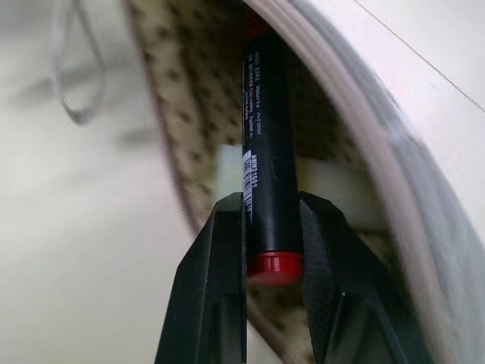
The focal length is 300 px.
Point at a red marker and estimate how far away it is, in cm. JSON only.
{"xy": [270, 197], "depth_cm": 9.1}
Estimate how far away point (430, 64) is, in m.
0.232
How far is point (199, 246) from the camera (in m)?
0.071
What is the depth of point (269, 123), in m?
0.103
